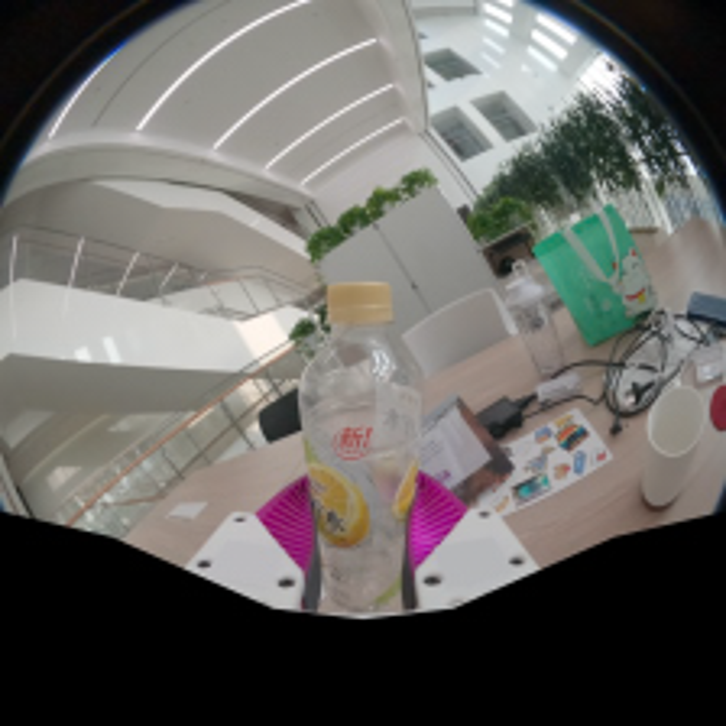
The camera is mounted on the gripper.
distance the counter at pixel column 578, row 510 to pixel column 309, row 332:
11.2 feet
closest to lens, pixel column 286, row 166 or pixel column 497, row 439:
Pixel column 497, row 439
nearer of the counter at pixel column 578, row 510 and pixel column 251, row 290:
The counter at pixel column 578, row 510
pixel column 299, row 150 z distance from camera:
19.0 feet
